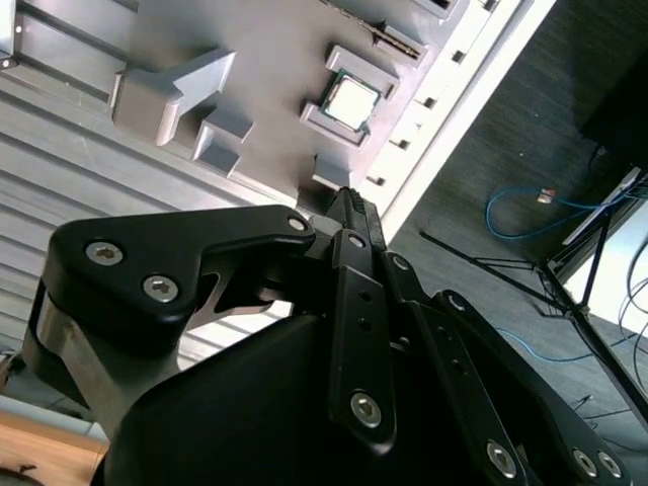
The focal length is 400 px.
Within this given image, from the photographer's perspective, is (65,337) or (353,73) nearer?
(65,337)

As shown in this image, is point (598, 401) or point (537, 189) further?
point (598, 401)

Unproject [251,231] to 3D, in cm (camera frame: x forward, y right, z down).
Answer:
(10.4, -1.8, -0.2)

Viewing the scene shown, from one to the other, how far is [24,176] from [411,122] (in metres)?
0.369

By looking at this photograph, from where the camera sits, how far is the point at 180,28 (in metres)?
0.305

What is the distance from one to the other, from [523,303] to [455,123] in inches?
54.96

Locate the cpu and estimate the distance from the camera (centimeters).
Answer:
(351, 100), 31.4 centimeters

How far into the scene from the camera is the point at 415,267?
57.45 inches

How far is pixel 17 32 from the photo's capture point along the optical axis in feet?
1.032

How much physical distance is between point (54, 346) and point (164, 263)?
1.15 inches

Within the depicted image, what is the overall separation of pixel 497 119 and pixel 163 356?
1.265m

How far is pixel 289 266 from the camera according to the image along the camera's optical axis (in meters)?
0.113

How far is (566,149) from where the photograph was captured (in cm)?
119.6

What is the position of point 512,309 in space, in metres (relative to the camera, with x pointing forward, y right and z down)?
(1.544, 0.736, 0.269)

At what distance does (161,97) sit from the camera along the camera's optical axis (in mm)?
196

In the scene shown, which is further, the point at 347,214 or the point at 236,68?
the point at 236,68

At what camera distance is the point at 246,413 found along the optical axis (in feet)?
0.208

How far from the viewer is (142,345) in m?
0.073
